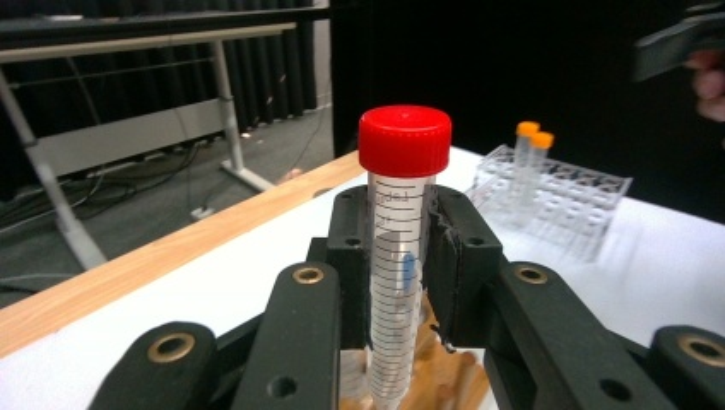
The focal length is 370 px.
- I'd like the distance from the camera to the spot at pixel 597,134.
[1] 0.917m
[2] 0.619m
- 1
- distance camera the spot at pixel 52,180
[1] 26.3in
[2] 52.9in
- 2
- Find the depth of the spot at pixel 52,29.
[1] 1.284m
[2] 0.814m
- 2
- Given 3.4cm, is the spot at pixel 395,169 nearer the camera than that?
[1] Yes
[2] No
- 2
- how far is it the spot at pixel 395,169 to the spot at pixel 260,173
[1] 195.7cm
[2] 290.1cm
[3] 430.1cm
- 1
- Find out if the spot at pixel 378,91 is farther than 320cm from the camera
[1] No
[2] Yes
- 1
